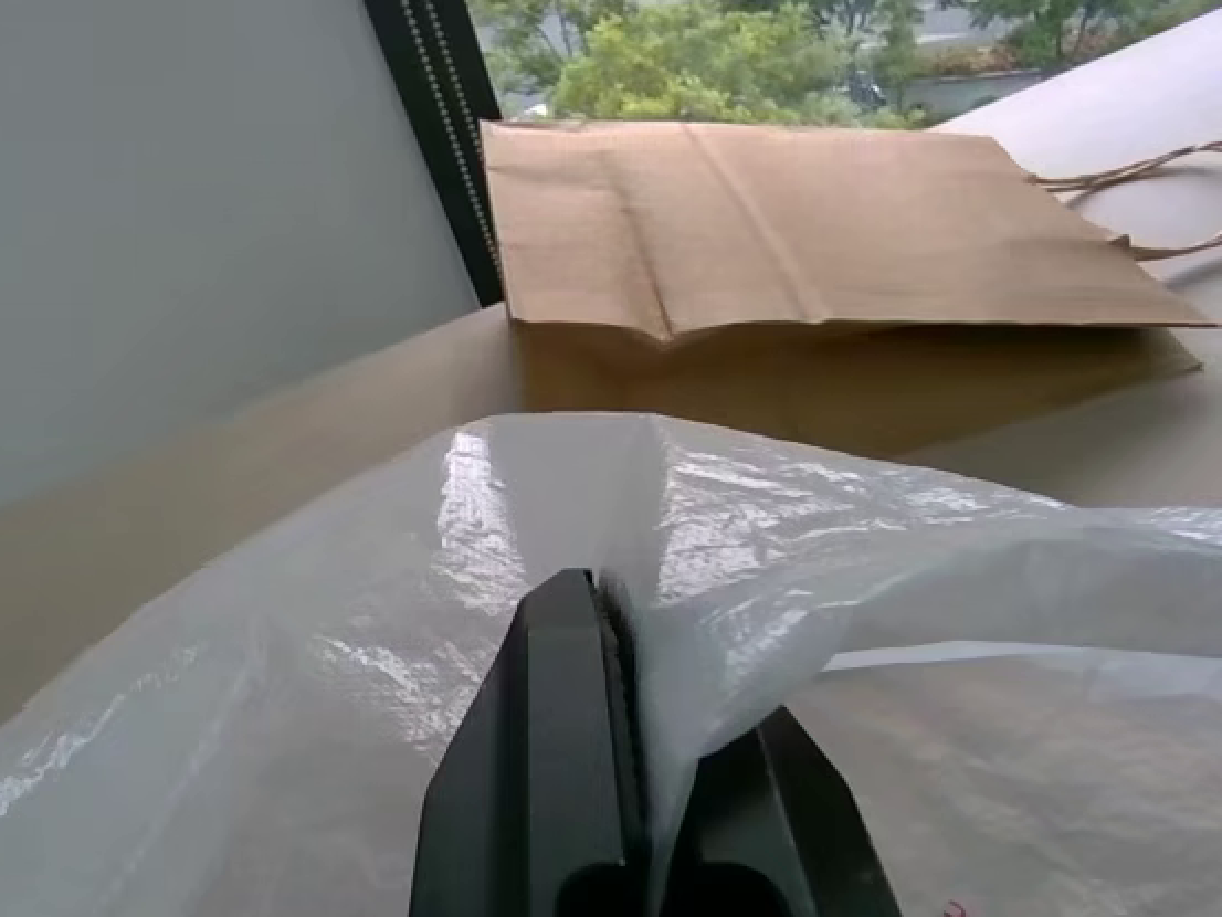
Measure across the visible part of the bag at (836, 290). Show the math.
Physical size: about 26.9 cm
Opposite edges: (504, 280), (1182, 302)
Size in the image = sqrt((1182 - 504)^2 + (302 - 280)^2) = 678 px
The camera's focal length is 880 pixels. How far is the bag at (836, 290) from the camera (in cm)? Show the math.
Distance from the camera = focal length * physical size / size in the image = 880 * 26.9 / 678 = 34.9 cm
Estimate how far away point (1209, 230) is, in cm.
39.5
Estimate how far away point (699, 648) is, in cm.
7.0
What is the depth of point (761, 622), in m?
0.071
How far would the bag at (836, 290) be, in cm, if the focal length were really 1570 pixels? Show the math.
Distance from the camera = focal length * physical size / size in the image = 1570 * 26.9 / 678 = 62.3 cm
